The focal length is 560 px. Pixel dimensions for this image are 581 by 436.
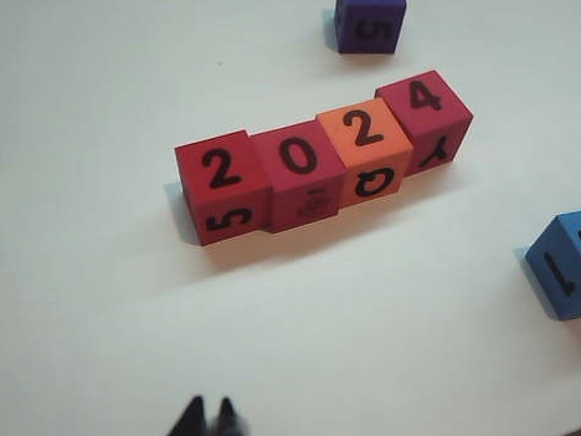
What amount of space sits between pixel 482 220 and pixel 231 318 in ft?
0.631

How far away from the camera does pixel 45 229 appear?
0.387 metres

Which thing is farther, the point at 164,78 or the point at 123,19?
the point at 123,19

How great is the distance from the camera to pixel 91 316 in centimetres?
35.6

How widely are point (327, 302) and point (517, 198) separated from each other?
6.58 inches

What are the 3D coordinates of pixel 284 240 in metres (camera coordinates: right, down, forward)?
(-0.004, 0.016, 0.393)

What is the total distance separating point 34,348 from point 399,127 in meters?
0.274

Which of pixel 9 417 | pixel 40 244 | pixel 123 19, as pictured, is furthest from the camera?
pixel 123 19

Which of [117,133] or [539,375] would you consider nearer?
[539,375]

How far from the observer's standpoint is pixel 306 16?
0.522 m

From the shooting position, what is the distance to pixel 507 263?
0.393 metres

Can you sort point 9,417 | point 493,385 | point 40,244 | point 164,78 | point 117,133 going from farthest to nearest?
point 164,78
point 117,133
point 40,244
point 493,385
point 9,417

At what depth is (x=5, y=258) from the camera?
37.3 cm

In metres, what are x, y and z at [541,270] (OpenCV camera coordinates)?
(0.165, 0.034, 0.382)

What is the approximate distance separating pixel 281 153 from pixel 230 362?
13.6cm

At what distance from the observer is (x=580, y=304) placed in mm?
352

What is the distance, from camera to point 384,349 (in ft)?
1.167

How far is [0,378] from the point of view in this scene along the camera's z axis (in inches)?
13.08

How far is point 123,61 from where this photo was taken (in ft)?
1.570

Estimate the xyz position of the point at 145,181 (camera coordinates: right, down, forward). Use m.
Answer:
(-0.107, -0.027, 0.413)

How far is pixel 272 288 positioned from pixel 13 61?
305 millimetres

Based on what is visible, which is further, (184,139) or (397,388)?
(184,139)

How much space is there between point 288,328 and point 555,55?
1.158 feet
